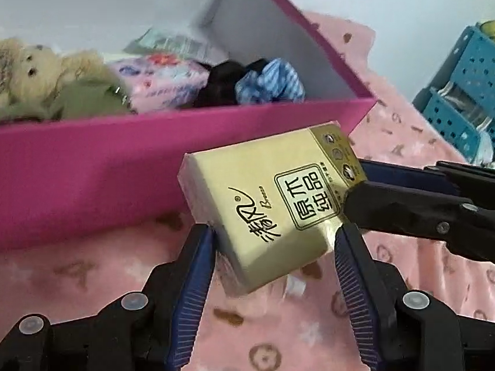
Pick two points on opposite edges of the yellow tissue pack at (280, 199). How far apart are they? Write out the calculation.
Actual span ≈ 4.9 cm
Opposite edges: (254, 140), (308, 263)
Span in the image = √((308 − 254)² + (263 − 140)²) = 134 px
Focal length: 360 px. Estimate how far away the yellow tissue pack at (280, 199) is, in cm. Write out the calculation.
Distance from the camera = focal length × actual span ÷ span in the image = 360 × 4.9 ÷ 134 = 13.2 cm
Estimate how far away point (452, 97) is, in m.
0.919
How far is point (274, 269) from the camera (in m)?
0.116
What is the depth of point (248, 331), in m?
0.205
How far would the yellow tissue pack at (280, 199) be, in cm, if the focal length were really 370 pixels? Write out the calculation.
Distance from the camera = focal length × actual span ÷ span in the image = 370 × 4.9 ÷ 134 = 13.5 cm
